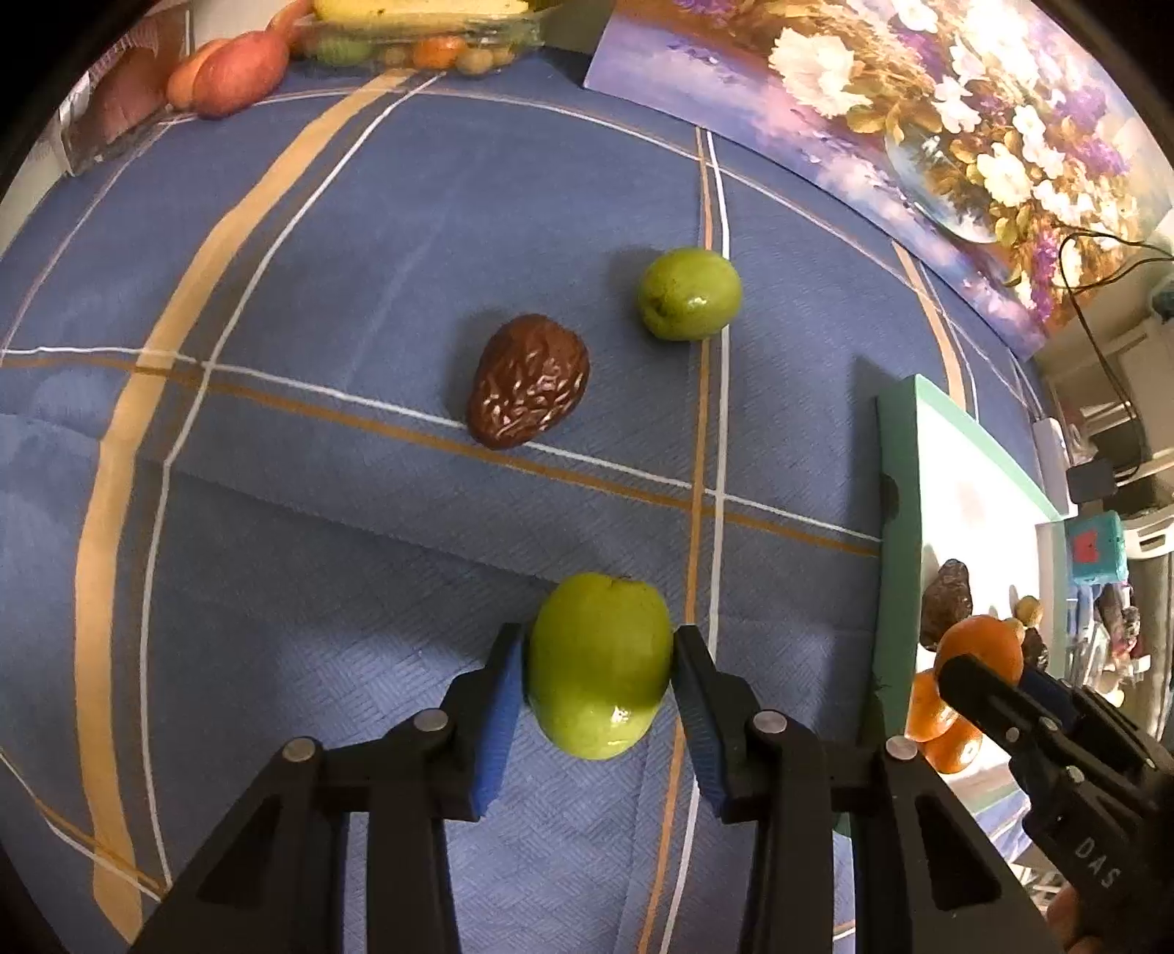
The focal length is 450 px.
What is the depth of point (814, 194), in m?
0.252
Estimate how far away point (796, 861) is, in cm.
4.3
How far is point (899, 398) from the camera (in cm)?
18.7
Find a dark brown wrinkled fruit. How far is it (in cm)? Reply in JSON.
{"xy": [536, 365], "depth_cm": 12.4}
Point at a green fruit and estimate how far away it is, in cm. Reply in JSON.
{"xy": [601, 641], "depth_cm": 10.3}
